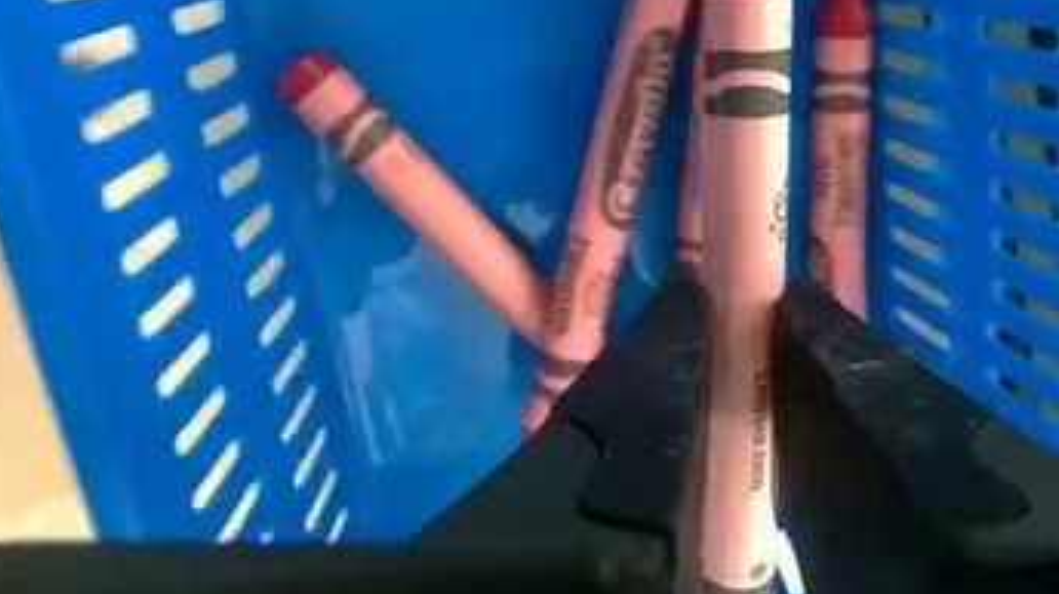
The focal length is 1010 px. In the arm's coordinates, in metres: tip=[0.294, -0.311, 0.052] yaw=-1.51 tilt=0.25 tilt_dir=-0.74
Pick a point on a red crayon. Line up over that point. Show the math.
Red crayon: pixel (737, 146)
Spot straight below the gripper: (680, 240)
Offset right in the image: about -0.005 m, ignoring height (the point only appears right of the landing spot because of the viewpoint)
Offset up in the image: about 0.023 m
Image right, in the arm's axes = (cos(yaw), sin(yaw)) = (cos(-1.51), sin(-1.51)) = (0.061, -0.998)
Image up, in the arm's axes = (-sin(yaw), cos(yaw)) = (0.998, 0.061)
Move = offset right * image right + offset up * image up = -0.005 * (0.061, -0.998) + 0.023 * (0.998, 0.061) = (0.023, 0.006) m
New position = tip + move = (0.294, -0.311) + (0.023, 0.006) = (0.317, -0.305) m
Length of the move = sqrt(0.023^2 + 0.006^2) = 0.024 m
Lined up already (within 0.02 m)? 0.024 >= 0.02, so no
